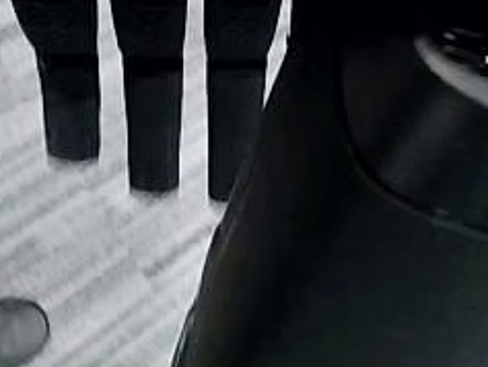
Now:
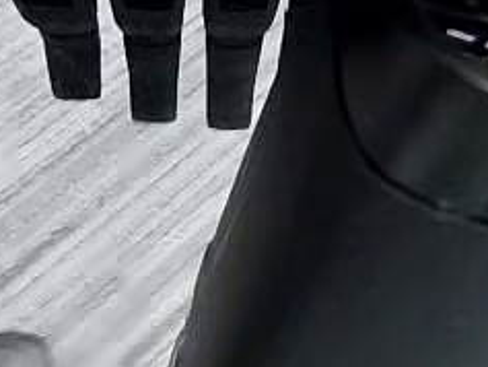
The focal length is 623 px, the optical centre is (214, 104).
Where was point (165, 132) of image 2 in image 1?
hidden
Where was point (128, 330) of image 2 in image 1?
hidden
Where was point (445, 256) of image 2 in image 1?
on the gripper
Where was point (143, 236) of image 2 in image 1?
hidden
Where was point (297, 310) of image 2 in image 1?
on the gripper
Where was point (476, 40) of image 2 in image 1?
on the gripper
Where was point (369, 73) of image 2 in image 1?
on the gripper
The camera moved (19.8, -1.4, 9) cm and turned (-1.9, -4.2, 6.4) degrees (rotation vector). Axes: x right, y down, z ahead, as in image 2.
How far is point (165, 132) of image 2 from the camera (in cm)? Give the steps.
Match in image 1: hidden, so can't triangulate
Depth by eye ≈ 62.0 cm
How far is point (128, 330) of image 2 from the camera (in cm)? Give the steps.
Match in image 1: hidden, so can't triangulate
Depth by eye ≈ 57.4 cm
